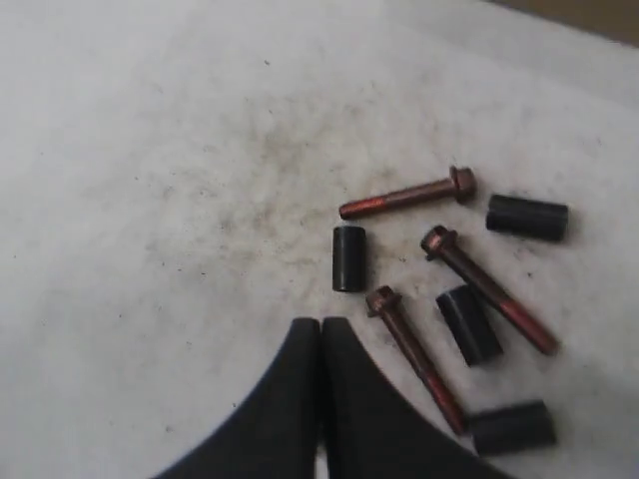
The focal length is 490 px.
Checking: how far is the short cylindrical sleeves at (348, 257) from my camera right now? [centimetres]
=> 25.5
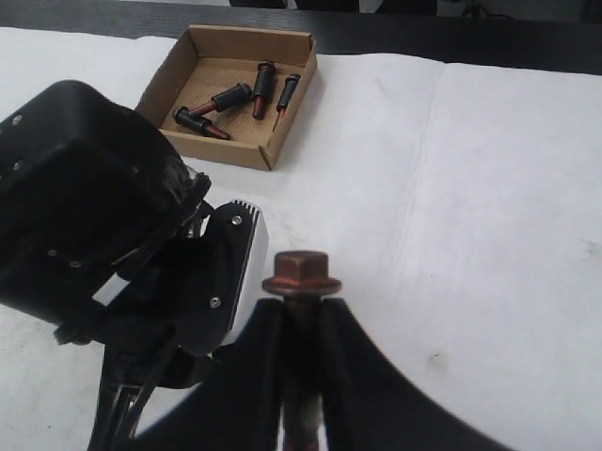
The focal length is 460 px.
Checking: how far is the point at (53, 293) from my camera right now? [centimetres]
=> 19.3
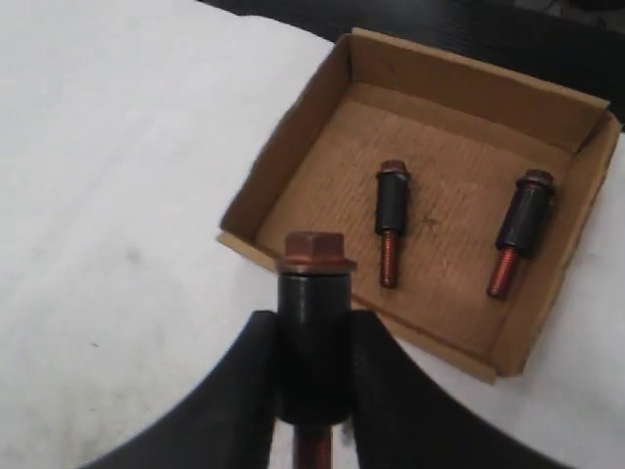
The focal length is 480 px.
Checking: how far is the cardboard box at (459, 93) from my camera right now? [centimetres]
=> 28.9
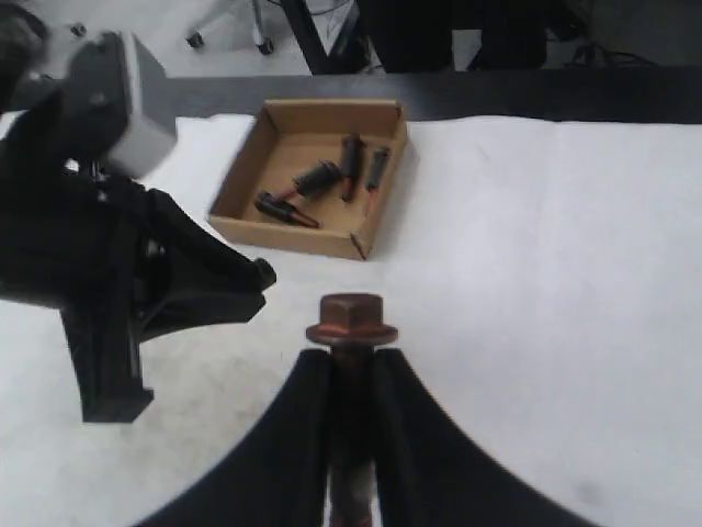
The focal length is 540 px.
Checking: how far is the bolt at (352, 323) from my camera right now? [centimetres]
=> 11.3
